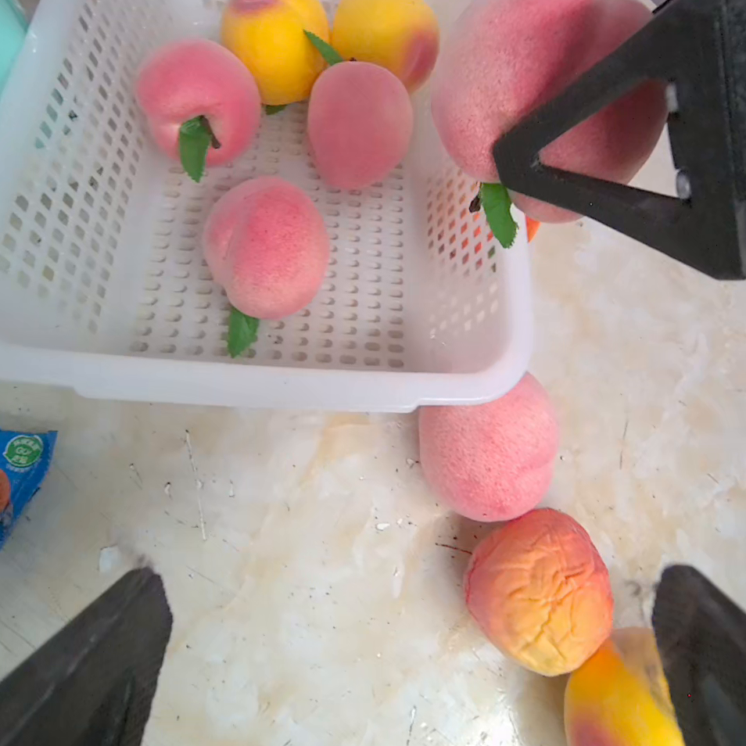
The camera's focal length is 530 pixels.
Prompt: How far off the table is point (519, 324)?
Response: 4.0 in.

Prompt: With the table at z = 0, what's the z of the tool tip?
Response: 8.7 in.

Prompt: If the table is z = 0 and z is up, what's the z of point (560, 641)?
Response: 2.4 in.

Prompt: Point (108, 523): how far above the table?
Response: 0.0 in.

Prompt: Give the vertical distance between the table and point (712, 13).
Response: 10.5 in.

